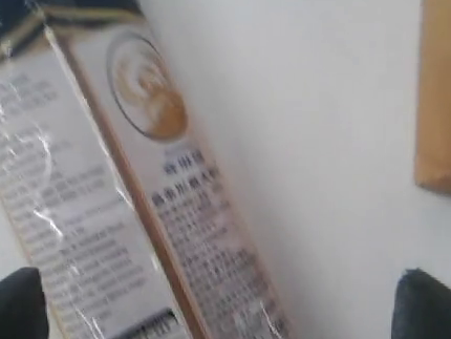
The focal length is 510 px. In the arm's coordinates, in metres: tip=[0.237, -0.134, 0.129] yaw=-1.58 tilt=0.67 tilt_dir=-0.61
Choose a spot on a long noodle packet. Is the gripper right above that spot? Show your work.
Long noodle packet: pixel (113, 202)
Where the gripper would land: (127, 287)
Offset right in the image ≈ -0.006 m
Offset up in the image ≈ 0.033 m
Image right, in the arm's axes = (cos(yaw), sin(yaw)) = (cos(-1.58), sin(-1.58)) = (-0.009, -1.000)
Image up, in the arm's axes = (-sin(yaw), cos(yaw)) = (1.000, -0.009)
Move = offset right · image right + offset up · image up = -0.006 · (-0.009, -1.000) + 0.033 · (1.000, -0.009) = (0.033, 0.006) m
New position = tip + move = (0.237, -0.134) + (0.033, 0.006) = (0.270, -0.128) m
Length of the move = √(0.033² + 0.006²) = 0.034 m
Lined up (within 0.02 m)? 0.034 ≥ 0.02, so no
